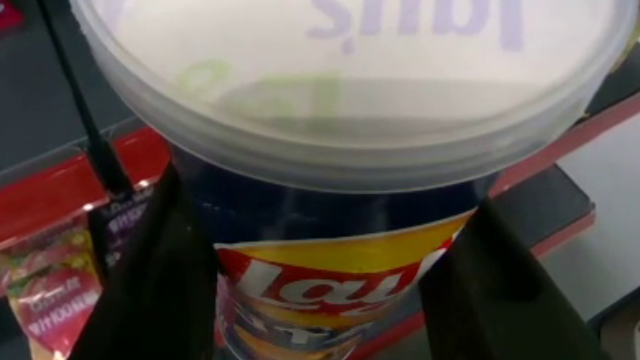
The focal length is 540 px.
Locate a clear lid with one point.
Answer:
[354, 0]

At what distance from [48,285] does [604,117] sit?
87.3 centimetres

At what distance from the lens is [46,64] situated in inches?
14.84

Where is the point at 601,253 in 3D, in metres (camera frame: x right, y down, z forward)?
(0.615, 0.161, 1.248)

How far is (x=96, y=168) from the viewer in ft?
1.129

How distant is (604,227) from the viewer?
50.10 inches

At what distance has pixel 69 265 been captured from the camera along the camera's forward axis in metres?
0.684

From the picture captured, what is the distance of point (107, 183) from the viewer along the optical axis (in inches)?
13.87

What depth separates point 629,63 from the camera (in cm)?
92.5

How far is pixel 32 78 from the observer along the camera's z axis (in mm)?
369

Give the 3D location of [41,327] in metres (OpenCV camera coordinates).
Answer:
(-0.350, 0.187, 0.654)

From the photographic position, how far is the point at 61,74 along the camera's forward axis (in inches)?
14.60
